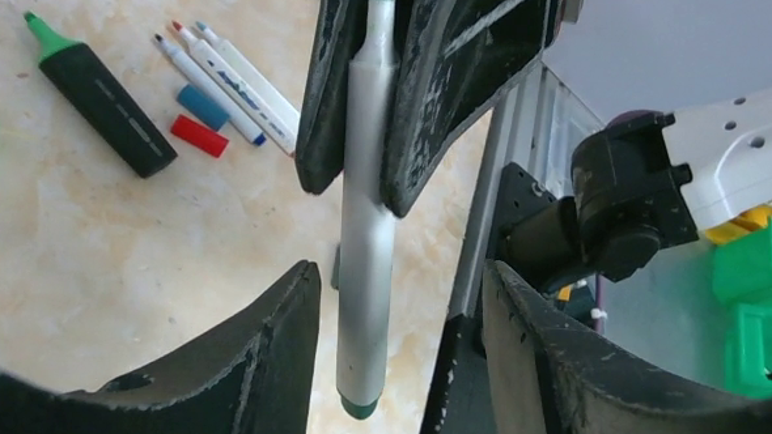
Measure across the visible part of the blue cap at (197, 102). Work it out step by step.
Actual size ~ 3.0 cm
Edge pixels: (181, 89), (223, 124)
Apparent size = sqrt((223 - 181)**2 + (124 - 89)**2) = 55 px
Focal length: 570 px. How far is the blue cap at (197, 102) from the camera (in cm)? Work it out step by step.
Distance from the camera = focal length * actual size / apparent size = 570 * 3.0 / 55 = 31.1 cm
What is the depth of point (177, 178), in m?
0.303
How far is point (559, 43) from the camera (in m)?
0.662
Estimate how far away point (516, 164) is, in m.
0.516
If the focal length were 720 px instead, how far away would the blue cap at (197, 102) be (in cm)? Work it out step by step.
Distance from the camera = focal length * actual size / apparent size = 720 * 3.0 / 55 = 39.3 cm
